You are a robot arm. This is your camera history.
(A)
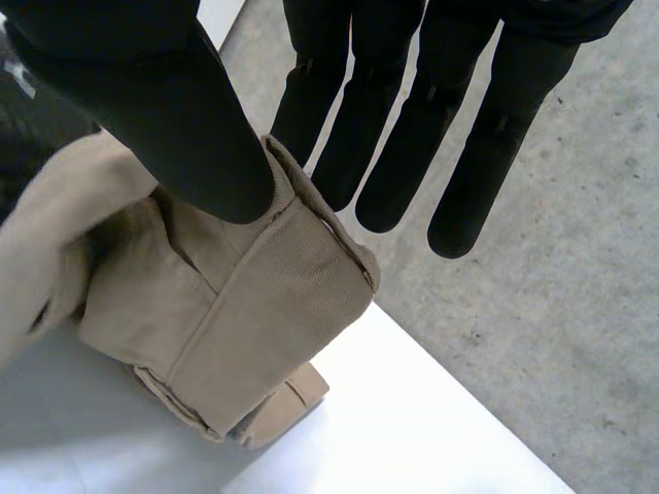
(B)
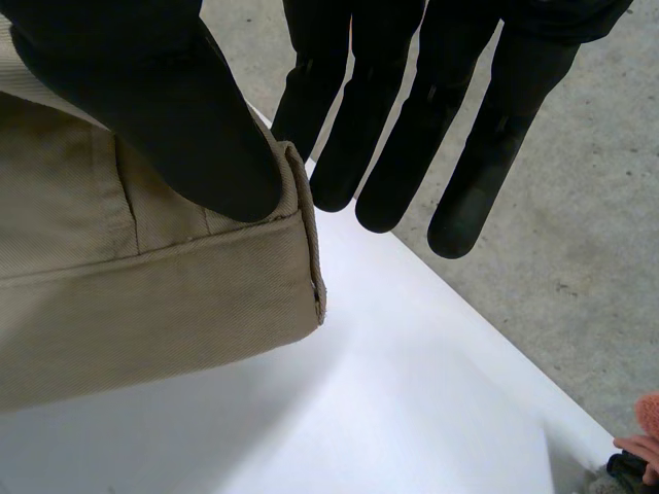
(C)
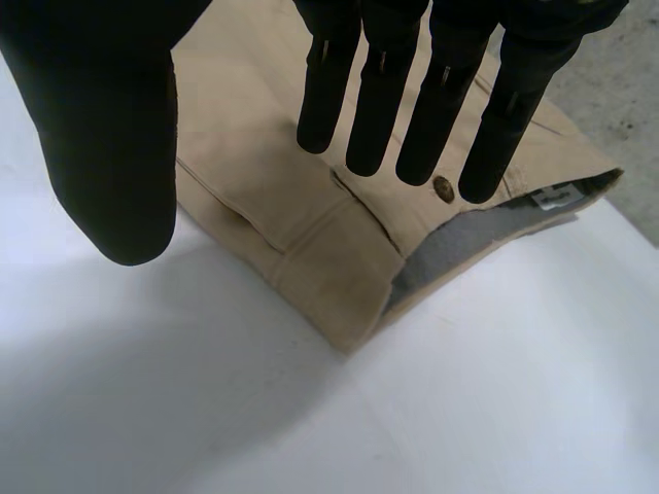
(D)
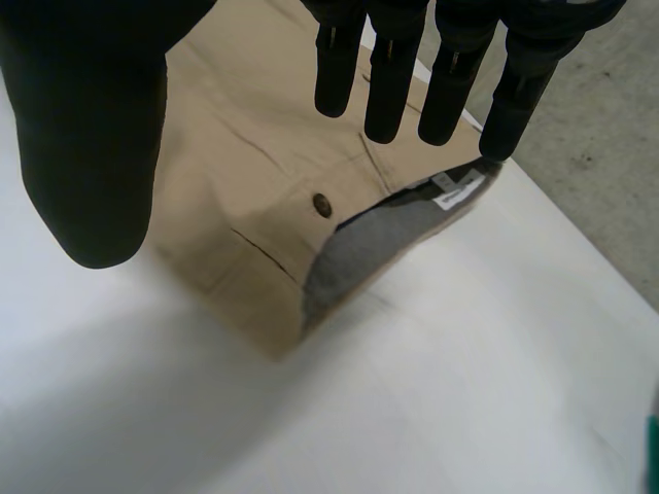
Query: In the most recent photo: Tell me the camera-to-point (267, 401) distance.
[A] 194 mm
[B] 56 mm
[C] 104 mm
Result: A
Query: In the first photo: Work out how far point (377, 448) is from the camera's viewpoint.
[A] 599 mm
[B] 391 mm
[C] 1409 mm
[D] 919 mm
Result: B
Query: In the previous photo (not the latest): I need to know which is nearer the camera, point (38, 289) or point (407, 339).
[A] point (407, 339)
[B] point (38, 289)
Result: B
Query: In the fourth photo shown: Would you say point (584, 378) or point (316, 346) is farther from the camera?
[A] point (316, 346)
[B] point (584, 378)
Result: B
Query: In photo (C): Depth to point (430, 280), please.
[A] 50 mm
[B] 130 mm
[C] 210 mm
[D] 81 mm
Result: C
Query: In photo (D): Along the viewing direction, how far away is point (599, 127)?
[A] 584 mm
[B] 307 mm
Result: A
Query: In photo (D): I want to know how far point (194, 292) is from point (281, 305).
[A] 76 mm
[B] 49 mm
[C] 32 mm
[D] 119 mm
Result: B
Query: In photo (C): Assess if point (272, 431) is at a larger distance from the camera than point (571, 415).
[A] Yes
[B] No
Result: B
